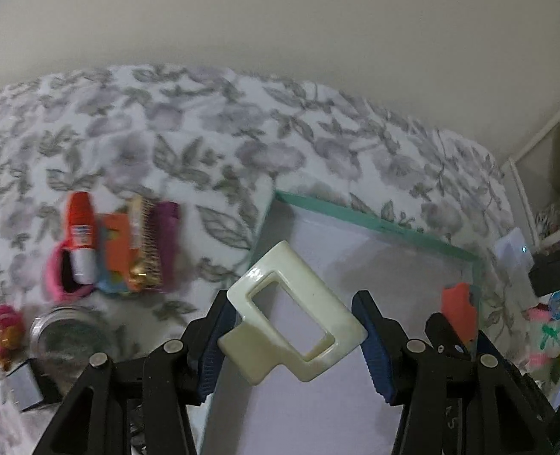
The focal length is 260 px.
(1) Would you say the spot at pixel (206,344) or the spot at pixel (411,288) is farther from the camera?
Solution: spot at pixel (411,288)
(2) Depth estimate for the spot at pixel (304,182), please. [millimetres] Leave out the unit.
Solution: 252
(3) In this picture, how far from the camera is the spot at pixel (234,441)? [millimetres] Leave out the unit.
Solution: 146
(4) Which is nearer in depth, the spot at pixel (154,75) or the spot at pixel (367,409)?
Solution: spot at pixel (367,409)
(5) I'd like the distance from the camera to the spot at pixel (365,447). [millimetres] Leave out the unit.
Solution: 152
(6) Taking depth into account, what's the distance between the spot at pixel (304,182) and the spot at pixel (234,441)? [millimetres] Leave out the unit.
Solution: 237
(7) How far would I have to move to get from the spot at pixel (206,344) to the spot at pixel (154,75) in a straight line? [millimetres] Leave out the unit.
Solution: 367
